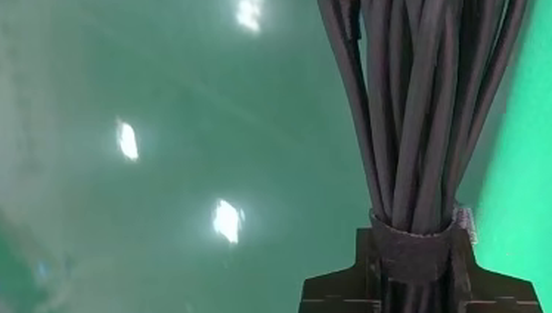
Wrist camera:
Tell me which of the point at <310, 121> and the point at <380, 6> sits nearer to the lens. The point at <380, 6>.
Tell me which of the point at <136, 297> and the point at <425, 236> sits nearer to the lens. The point at <425, 236>.
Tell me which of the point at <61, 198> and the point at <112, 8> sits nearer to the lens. The point at <112, 8>.
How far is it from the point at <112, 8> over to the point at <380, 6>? 758 mm.
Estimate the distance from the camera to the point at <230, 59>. 675 mm.
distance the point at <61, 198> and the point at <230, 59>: 578 mm.
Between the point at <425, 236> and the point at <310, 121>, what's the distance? 459 mm.
